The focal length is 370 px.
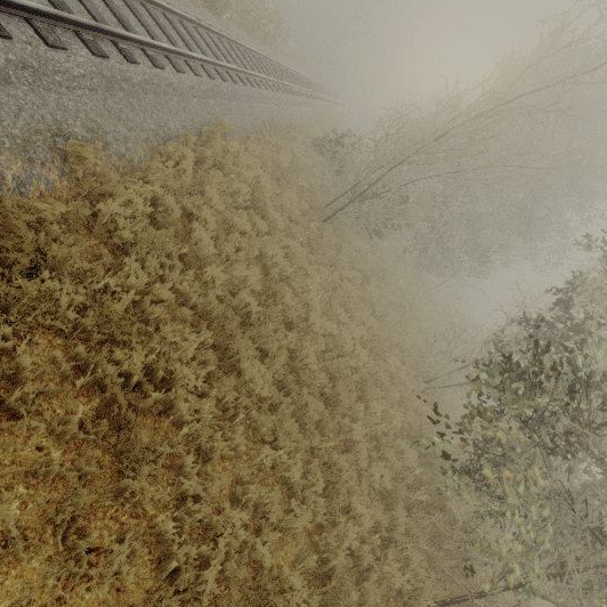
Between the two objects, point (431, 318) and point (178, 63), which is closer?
point (178, 63)

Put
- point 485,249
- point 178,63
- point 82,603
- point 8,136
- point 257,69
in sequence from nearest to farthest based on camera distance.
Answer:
point 82,603, point 8,136, point 178,63, point 257,69, point 485,249

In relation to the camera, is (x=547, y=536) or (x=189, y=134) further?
(x=189, y=134)

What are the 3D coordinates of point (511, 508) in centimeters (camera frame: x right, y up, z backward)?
(470, -461, -809)

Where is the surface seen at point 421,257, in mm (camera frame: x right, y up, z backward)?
(8754, 3426, -26633)

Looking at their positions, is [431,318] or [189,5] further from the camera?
[431,318]

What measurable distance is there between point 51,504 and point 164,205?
15.6ft

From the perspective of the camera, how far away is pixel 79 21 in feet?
20.2

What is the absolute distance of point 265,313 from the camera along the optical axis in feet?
24.0

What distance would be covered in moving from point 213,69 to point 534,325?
12.2m

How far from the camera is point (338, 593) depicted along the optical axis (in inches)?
202

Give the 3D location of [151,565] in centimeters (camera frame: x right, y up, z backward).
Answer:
(-157, -270, -385)

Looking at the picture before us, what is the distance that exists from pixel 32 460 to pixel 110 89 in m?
6.12

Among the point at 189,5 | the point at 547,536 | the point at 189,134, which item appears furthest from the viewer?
the point at 189,5

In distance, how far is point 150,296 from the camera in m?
5.02

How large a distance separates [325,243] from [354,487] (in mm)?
7648

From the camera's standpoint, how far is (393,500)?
7979 mm

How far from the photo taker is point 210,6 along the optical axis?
633 inches

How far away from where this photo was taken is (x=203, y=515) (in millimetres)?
4172

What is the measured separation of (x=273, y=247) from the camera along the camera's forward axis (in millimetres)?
9211

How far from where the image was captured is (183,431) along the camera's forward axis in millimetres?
4515

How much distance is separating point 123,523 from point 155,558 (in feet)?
1.70
